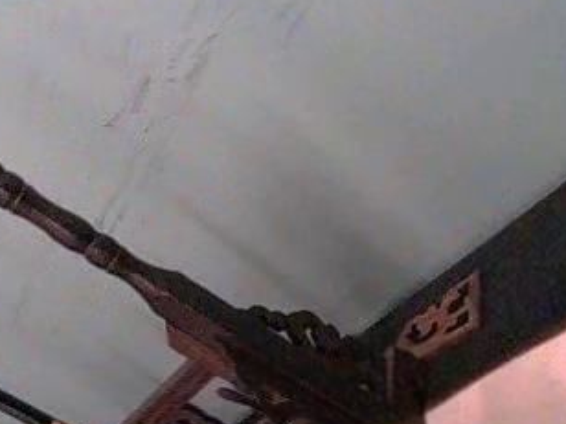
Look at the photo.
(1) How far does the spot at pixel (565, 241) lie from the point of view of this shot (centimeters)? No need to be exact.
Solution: It's about 32 centimeters away.
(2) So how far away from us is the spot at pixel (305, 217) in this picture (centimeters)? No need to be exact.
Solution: It's about 39 centimeters away.
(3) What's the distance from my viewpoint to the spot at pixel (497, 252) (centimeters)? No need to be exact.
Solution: It's roughly 35 centimeters from the lens.
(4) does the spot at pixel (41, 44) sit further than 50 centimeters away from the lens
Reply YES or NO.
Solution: NO
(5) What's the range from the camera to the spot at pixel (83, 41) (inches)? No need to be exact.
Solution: The spot at pixel (83, 41) sits about 13 inches away.
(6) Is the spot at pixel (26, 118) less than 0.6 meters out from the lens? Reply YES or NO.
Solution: YES
